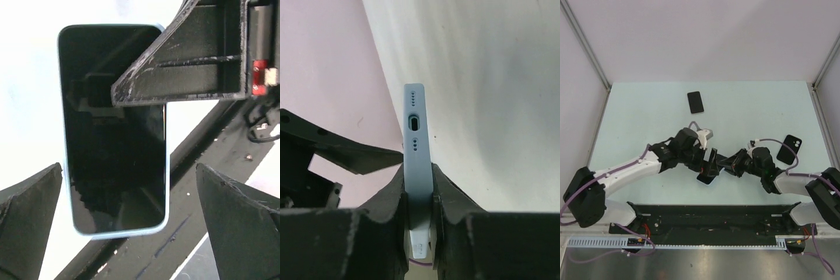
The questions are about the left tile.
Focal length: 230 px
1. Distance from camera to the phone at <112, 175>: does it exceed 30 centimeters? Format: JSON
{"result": false}
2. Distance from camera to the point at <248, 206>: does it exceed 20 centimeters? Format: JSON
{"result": false}
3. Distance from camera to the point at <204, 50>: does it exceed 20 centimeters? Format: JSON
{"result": false}
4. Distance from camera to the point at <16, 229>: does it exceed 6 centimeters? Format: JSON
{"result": true}
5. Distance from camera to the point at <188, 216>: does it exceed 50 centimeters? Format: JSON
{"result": false}
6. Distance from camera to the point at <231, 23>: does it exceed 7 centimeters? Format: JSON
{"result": true}
